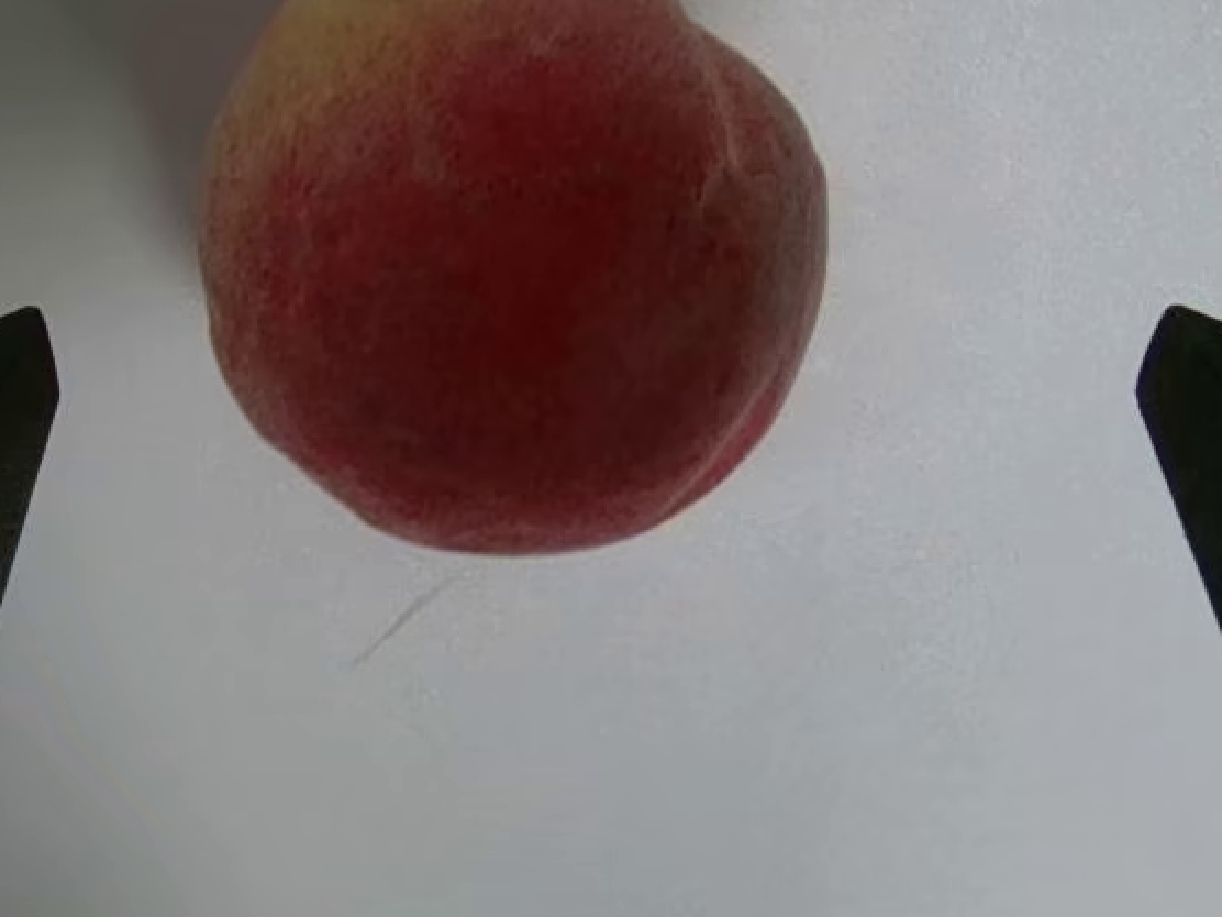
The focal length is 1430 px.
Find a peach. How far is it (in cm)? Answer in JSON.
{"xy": [508, 223], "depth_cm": 13.1}
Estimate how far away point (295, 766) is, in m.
0.238
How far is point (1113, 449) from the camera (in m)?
0.231
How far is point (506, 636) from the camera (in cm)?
23.3
